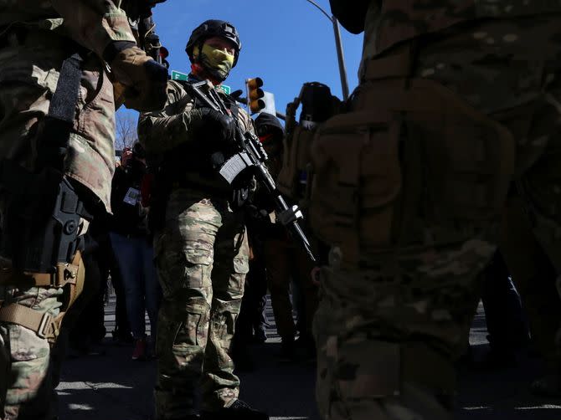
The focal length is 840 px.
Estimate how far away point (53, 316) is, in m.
2.486
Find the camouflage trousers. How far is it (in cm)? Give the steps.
Location: (198, 302)
Opposite edges: (191, 412), (204, 195)
Size in pixels = sqrt((204 - 191)^2 + (412 - 195)^2) = 217 px
Real size ≈ 86.3 cm
Distance = focal length * real size / size in pixels = 840 * 86.3 / 217 = 334.1 cm
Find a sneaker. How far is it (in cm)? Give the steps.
Location: (238, 417)
Opposite edges: (201, 413), (269, 419)
Size in pixels = sqrt((269 - 201)^2 + (419 - 413)^2) = 68 px
Real size ≈ 26.7 cm
Distance = focal length * real size / size in pixels = 840 * 26.7 / 68 = 329.8 cm
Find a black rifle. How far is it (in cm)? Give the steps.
Location: (249, 163)
Opposite edges: (194, 83), (315, 260)
Size in pixels = sqrt((315 - 194)^2 + (260 - 83)^2) = 214 px
Real size ≈ 96.5 cm
Distance = focal length * real size / size in pixels = 840 * 96.5 / 214 = 378.8 cm
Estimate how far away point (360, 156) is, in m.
2.009
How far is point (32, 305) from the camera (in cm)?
244.1
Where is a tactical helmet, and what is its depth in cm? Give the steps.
Location: (212, 33)
Opposite edges: (189, 37), (239, 36)
Size in pixels = sqrt((239 - 189)^2 + (37 - 36)^2) = 50 px
Real size ≈ 23.8 cm
Distance = focal length * real size / size in pixels = 840 * 23.8 / 50 = 399.8 cm
